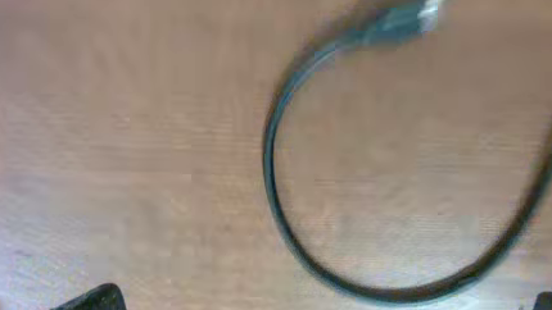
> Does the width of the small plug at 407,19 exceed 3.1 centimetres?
No.
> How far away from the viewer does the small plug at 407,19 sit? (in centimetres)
22.7
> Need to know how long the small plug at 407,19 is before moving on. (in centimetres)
4.6
